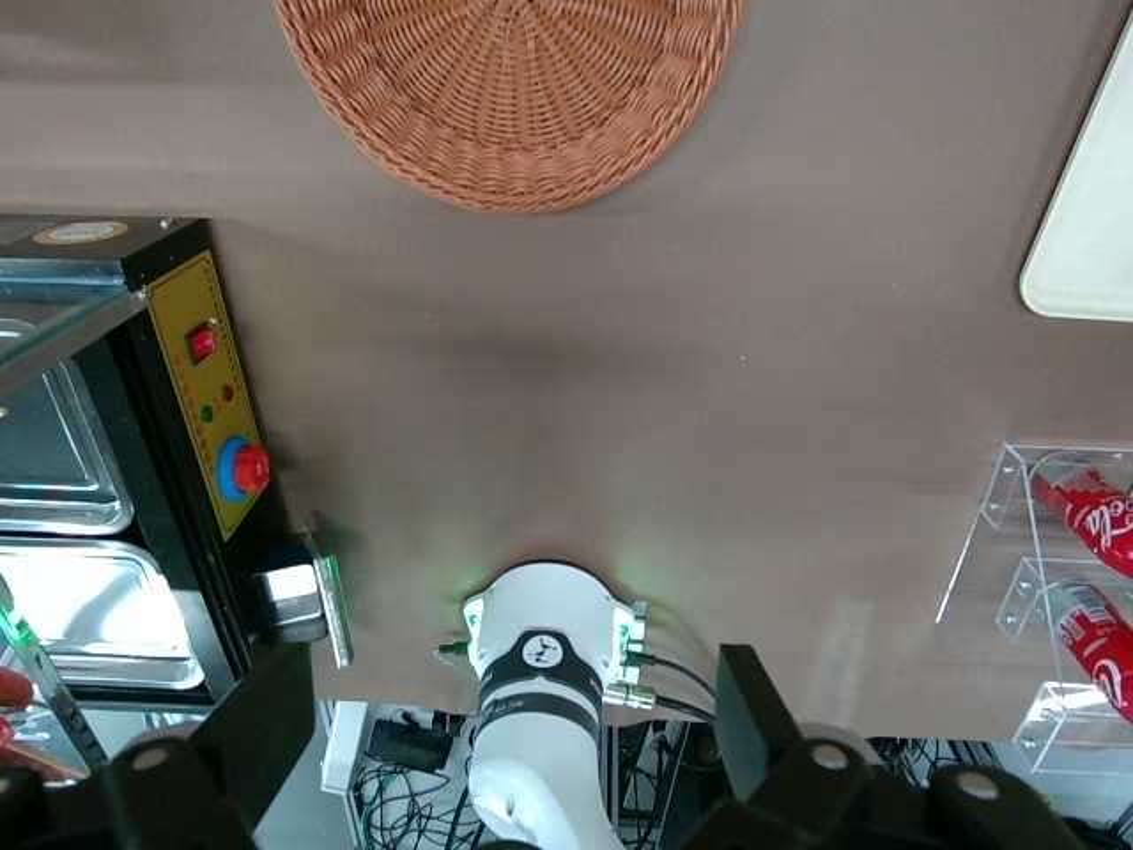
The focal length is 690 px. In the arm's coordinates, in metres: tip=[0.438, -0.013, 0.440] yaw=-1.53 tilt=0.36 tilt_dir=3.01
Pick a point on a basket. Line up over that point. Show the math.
Basket: pixel (510, 91)
Going straight down, the gripper lands at: (587, 225)
Error right in the image: about -0.055 m
Error up in the image: about 0.097 m
Image right, in the arm's axes = (cos(yaw), sin(yaw)) = (cos(-1.53), sin(-1.53)) = (0.041, -0.999)
Image up, in the arm's axes = (-sin(yaw), cos(yaw)) = (0.999, 0.041)
Move = error right * image right + error up * image up = -0.055 * (0.041, -0.999) + 0.097 * (0.999, 0.041) = (0.095, 0.059) m
Target = tip + move = (0.438, -0.013) + (0.095, 0.059) = (0.533, 0.046) m
Length of the move = sqrt(0.095^2 + 0.059^2) = 0.112 m
Lined up already (within 0.02 m)? 0.112 >= 0.02, so no
